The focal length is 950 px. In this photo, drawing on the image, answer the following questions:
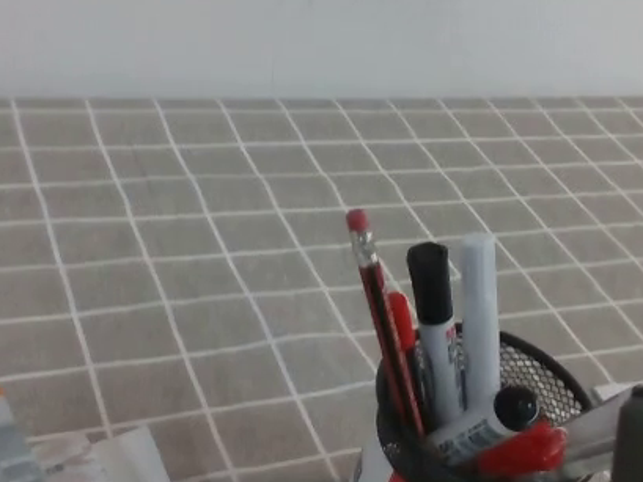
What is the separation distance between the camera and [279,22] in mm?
686

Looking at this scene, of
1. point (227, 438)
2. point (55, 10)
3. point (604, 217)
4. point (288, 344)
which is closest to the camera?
point (227, 438)

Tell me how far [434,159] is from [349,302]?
19.0cm

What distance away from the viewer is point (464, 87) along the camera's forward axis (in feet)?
2.589

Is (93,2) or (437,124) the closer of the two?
(93,2)

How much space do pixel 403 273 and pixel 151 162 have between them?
0.583 ft

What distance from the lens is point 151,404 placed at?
0.455m

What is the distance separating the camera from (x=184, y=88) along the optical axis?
0.691m

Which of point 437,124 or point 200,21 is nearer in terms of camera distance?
point 200,21

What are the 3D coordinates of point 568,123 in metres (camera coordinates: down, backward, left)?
(-0.098, -0.793, -0.204)

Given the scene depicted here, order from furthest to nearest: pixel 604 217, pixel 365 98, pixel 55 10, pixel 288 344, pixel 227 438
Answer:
pixel 365 98 → pixel 604 217 → pixel 55 10 → pixel 288 344 → pixel 227 438

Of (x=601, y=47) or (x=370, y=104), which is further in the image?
(x=601, y=47)

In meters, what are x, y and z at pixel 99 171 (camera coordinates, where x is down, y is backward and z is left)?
(-0.043, -0.597, 0.138)

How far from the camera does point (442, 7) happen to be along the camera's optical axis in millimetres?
731

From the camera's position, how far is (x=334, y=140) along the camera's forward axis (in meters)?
0.688

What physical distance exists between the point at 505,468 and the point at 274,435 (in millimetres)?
154

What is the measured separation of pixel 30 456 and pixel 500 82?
0.550 m

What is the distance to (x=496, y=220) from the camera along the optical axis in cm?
65.2

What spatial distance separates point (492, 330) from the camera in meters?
0.380

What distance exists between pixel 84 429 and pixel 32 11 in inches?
11.93

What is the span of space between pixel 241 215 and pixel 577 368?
22.1 cm

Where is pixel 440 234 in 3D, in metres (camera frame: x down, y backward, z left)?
(-0.004, -0.625, -0.079)

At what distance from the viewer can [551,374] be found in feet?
1.292
